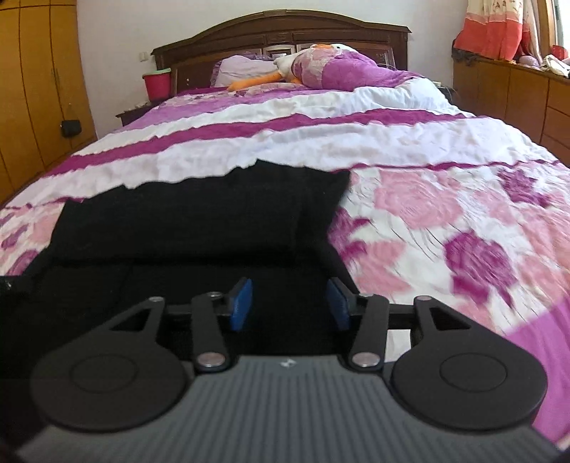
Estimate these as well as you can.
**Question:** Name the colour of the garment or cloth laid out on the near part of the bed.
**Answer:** It is black.

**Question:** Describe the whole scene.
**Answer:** A bed with a dark wooden headboard is covered in white, pink and magenta bedding with stripes and floral patterns. A black garment or cloth is spread over the near part of the bed, and a soft toy and pillows lie by the headboard. Wooden furniture stands on both sides, and the black gripper is visible at the bottom of the view.

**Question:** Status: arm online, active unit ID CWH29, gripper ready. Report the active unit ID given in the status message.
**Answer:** CWH29

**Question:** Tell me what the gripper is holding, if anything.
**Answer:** The gripper isn't clearly holding anything; its jaws are open in front of the dark cloth on the bed.

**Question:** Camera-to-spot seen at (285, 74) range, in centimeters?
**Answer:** About 136.8 cm.

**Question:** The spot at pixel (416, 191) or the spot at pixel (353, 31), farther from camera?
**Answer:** The spot at pixel (353, 31).

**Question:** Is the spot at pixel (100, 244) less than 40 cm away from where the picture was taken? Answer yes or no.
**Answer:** Yes.

